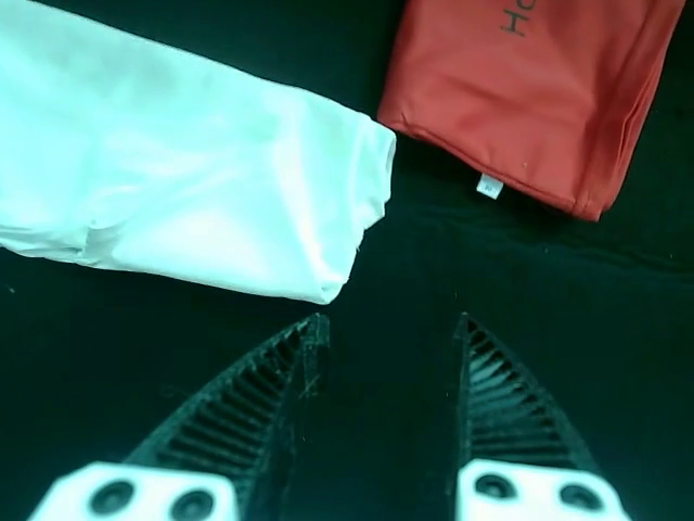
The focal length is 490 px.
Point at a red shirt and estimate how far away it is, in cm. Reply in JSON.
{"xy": [532, 98], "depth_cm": 30.4}
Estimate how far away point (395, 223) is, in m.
0.312
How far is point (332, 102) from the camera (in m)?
0.285
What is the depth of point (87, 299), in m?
0.285
